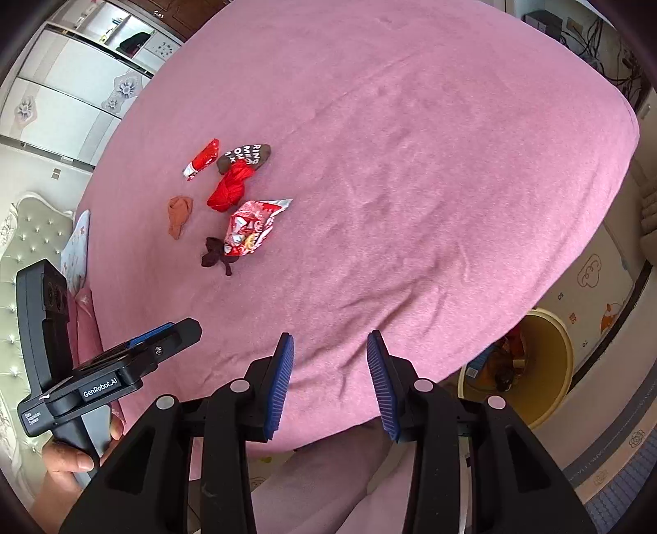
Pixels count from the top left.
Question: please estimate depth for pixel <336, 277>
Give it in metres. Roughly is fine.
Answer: 0.28

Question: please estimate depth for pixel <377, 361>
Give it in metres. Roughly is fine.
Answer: 0.10

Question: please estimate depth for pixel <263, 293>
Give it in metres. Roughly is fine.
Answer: 0.32

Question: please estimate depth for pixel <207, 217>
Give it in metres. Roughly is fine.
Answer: 0.39

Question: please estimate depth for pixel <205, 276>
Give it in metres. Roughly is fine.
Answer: 0.38

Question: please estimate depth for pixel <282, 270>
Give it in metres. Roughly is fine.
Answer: 0.31

